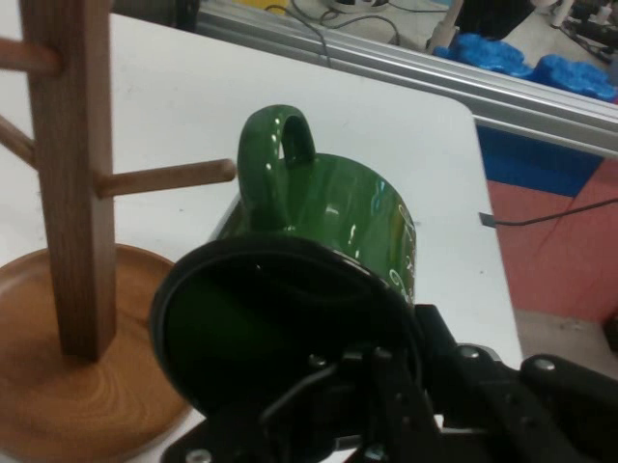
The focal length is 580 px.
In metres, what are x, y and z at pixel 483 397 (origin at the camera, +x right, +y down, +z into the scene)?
(0.034, 0.033, 0.114)

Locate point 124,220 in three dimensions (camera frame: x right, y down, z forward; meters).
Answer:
(-0.139, -0.008, 0.441)

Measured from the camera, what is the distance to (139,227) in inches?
17.31

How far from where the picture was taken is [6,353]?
12.68 inches

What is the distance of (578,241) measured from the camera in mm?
1141

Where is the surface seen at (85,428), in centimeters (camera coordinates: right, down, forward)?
(-11.5, 10.2, 30.4)

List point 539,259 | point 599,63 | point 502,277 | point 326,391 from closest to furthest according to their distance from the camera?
1. point 326,391
2. point 502,277
3. point 539,259
4. point 599,63

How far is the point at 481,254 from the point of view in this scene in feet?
1.640

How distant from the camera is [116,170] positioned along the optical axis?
47.9 centimetres

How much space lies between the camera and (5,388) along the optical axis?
30.9 centimetres

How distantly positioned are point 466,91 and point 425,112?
24.4cm

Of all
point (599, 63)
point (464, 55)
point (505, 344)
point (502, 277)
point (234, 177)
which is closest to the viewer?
point (234, 177)

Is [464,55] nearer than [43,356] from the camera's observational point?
No

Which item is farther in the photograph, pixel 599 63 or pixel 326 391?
pixel 599 63

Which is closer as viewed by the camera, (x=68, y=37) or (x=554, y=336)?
(x=68, y=37)

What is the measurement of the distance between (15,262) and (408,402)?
12.28 inches

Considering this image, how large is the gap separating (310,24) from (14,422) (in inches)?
27.10

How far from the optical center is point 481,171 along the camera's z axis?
0.592 metres

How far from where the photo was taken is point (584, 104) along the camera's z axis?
0.895 meters

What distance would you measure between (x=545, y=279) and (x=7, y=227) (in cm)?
107.7

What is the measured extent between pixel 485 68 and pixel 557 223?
1.175 ft

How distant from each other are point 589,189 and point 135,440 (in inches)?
38.13

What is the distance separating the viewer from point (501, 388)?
0.383ft
